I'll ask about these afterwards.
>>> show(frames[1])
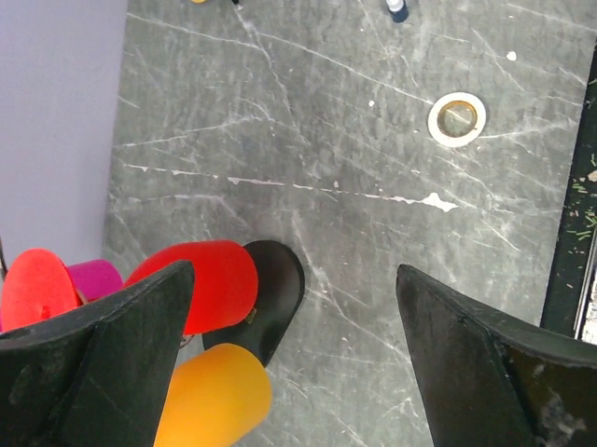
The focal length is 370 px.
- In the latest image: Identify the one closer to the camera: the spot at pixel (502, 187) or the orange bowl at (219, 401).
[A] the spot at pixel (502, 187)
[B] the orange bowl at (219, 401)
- B
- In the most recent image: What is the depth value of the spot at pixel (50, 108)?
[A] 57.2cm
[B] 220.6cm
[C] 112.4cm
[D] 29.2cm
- A
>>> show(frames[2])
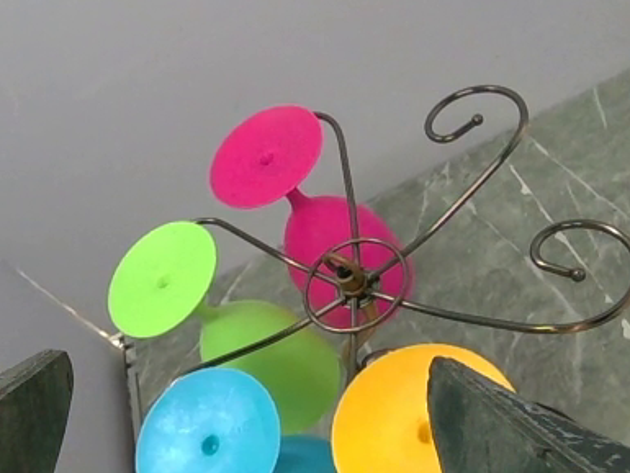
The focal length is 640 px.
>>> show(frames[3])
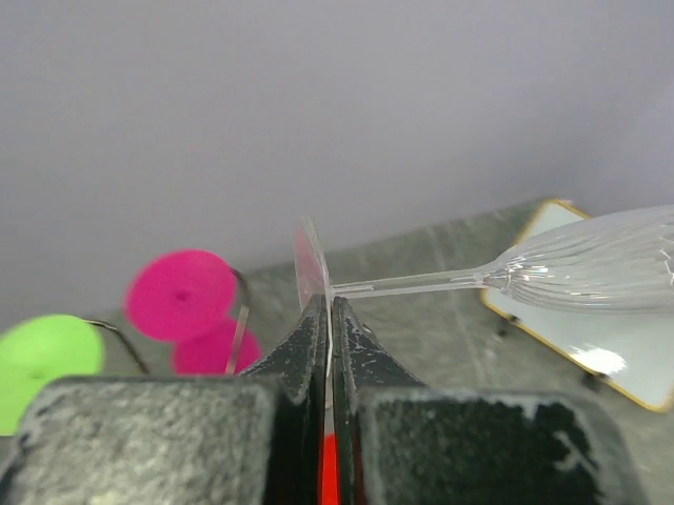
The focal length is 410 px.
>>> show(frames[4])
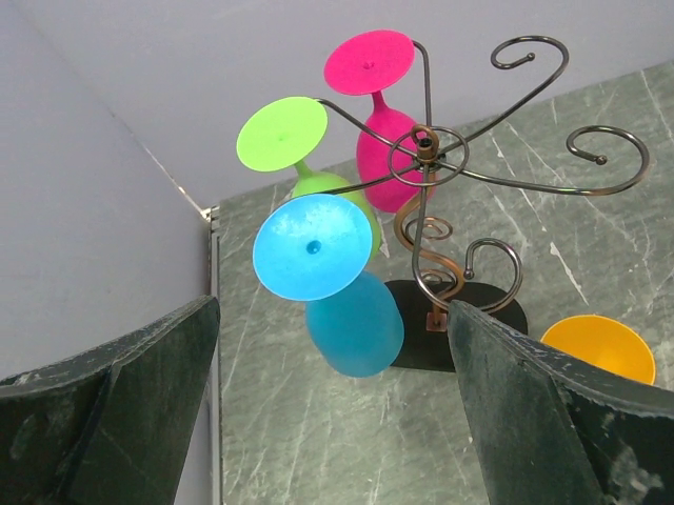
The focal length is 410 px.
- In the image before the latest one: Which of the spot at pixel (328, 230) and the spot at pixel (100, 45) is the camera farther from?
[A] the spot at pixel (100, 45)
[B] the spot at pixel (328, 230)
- B
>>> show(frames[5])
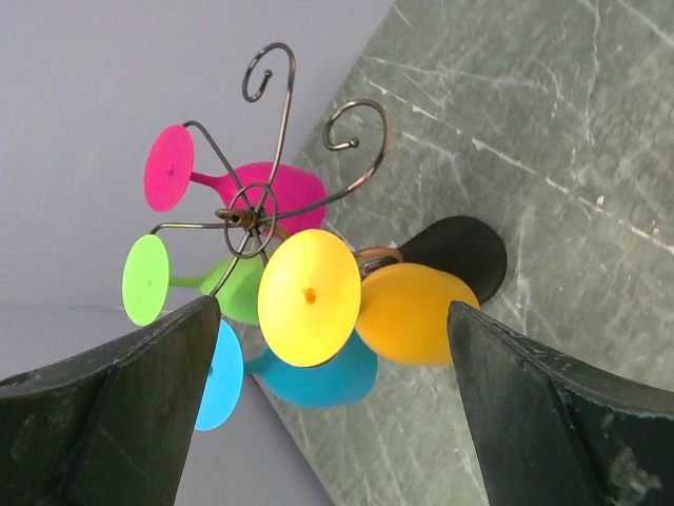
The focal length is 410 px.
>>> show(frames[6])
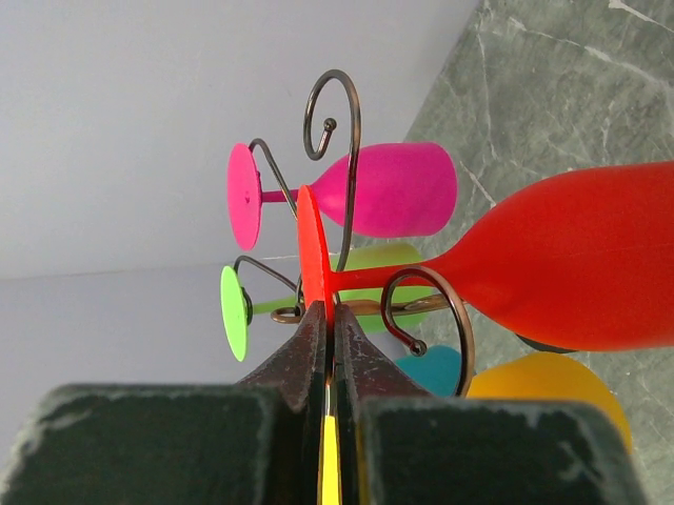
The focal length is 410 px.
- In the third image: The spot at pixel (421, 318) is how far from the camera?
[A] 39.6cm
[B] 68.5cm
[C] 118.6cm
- B
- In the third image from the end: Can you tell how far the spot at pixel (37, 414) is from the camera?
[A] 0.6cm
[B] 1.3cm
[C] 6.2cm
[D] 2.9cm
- C
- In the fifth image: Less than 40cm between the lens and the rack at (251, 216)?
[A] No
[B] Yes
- B
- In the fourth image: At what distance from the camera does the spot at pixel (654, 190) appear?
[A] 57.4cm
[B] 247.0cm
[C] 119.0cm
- A
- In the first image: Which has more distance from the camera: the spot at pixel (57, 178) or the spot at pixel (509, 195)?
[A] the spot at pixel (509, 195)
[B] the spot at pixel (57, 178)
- B
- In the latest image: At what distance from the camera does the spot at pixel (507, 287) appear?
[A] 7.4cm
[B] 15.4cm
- B
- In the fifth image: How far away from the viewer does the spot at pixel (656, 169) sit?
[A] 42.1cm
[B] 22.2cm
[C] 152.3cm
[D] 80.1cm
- A
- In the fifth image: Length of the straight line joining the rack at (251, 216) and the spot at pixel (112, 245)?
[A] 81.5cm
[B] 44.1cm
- B
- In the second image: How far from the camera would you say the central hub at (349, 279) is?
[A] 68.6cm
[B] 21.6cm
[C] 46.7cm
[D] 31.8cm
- D
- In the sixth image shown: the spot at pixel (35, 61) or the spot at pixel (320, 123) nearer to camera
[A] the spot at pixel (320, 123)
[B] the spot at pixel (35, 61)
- B
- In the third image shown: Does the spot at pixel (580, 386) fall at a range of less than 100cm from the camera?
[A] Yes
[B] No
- A
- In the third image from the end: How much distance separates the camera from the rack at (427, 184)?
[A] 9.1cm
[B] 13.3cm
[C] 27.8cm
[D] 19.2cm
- C
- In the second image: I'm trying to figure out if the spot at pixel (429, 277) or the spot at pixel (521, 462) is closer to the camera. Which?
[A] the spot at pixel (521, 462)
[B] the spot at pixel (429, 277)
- A
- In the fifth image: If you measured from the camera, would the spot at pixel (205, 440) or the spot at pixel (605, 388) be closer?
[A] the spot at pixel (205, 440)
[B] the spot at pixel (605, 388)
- B
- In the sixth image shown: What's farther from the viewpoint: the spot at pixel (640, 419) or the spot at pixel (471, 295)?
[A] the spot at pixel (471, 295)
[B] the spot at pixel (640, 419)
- B
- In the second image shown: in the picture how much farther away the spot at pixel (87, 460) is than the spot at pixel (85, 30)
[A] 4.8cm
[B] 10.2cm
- B
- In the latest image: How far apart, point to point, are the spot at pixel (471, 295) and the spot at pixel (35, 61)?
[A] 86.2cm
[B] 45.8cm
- B
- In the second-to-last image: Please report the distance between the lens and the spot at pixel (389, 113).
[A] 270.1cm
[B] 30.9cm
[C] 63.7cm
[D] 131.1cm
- C
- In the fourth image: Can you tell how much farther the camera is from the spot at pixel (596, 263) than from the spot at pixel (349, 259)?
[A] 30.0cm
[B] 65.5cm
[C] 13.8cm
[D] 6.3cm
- A
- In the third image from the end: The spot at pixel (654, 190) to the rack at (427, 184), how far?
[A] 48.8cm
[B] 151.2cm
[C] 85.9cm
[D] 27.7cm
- A
